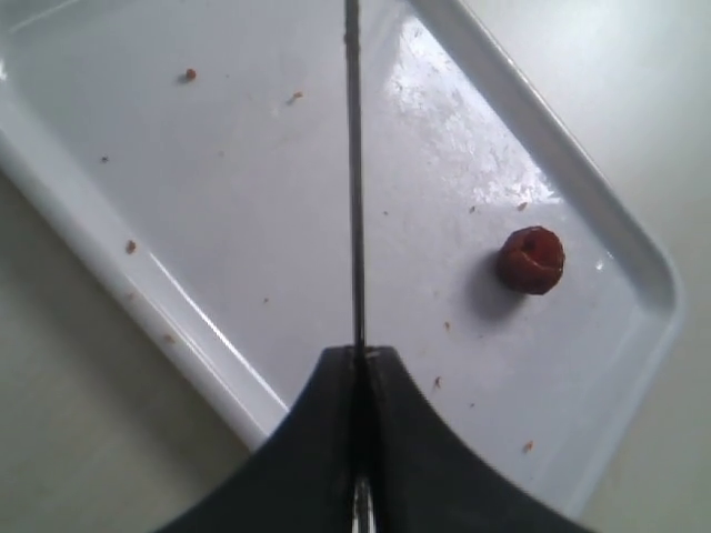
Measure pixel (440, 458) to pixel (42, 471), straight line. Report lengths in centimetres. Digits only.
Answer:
12.5
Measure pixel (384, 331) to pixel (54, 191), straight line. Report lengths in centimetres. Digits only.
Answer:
11.5
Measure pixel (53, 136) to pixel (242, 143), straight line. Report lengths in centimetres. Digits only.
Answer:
5.9
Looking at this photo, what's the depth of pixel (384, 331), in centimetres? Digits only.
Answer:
19.7
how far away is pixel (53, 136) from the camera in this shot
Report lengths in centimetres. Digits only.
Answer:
17.2
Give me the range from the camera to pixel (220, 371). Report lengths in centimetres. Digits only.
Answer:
16.8
